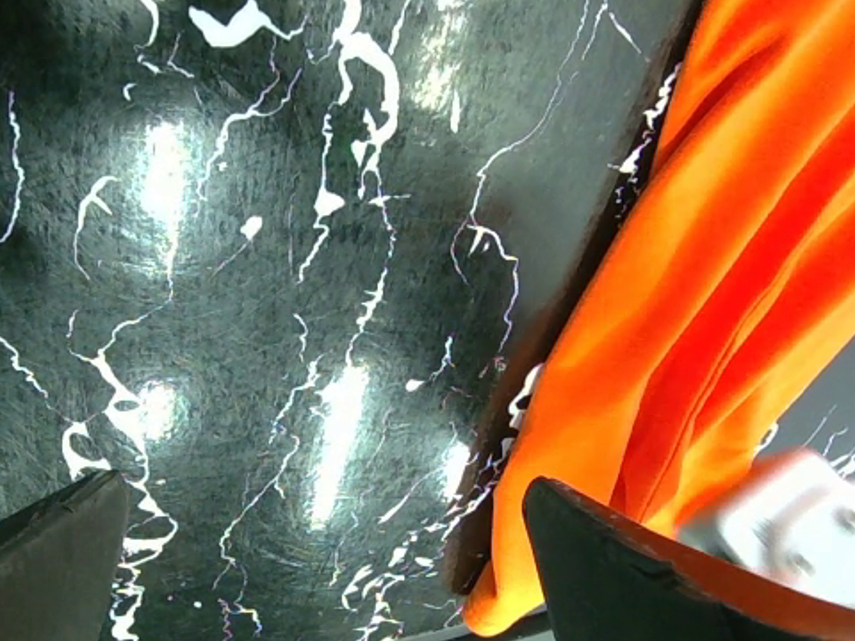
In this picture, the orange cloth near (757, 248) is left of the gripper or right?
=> Right
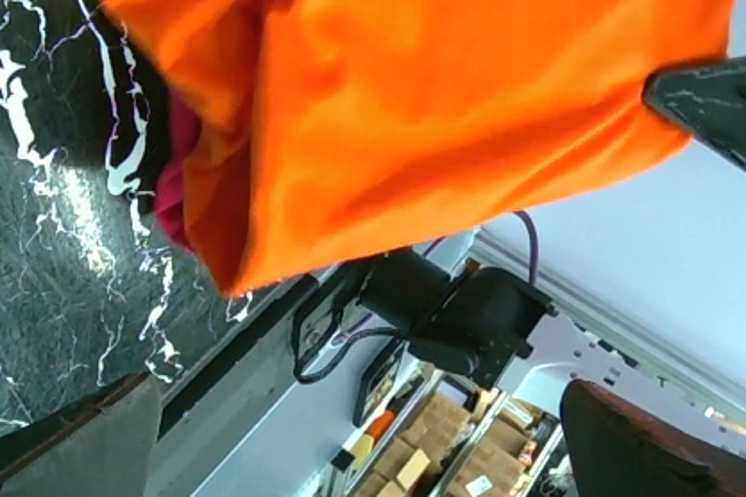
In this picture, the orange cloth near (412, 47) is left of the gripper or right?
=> Right
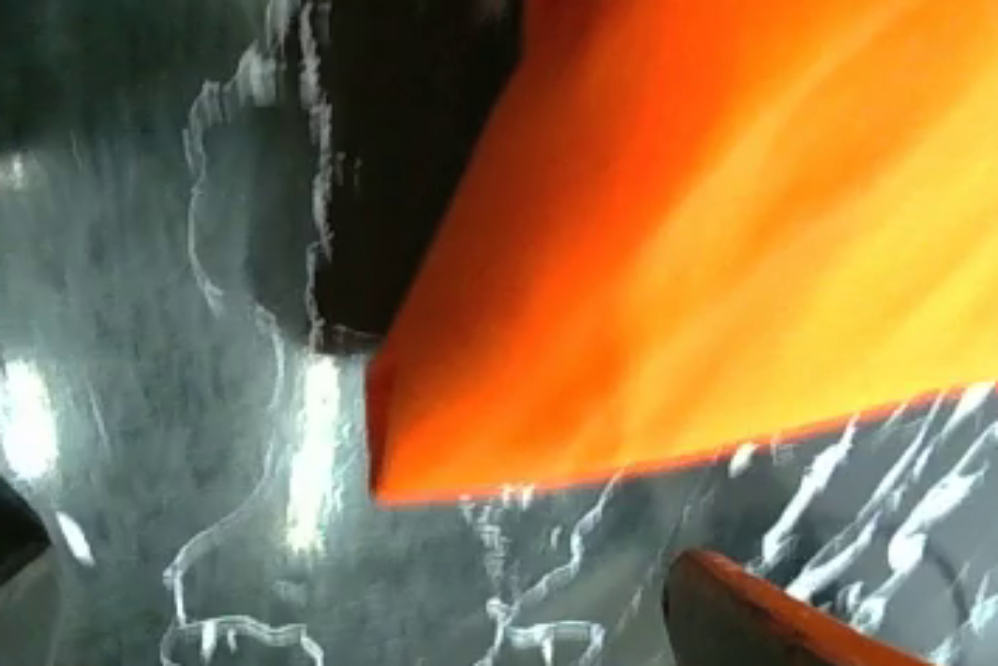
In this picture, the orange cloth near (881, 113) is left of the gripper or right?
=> Right
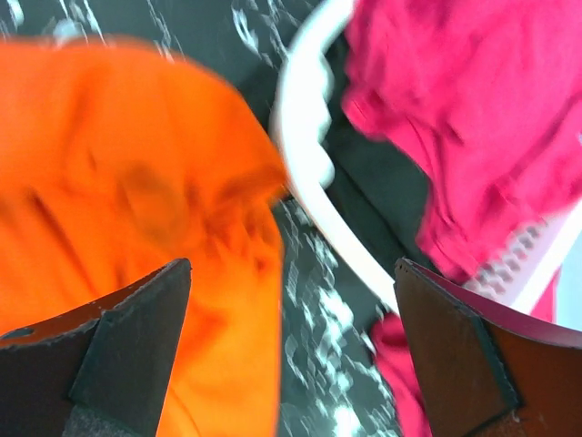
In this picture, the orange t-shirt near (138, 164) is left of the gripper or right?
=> Left
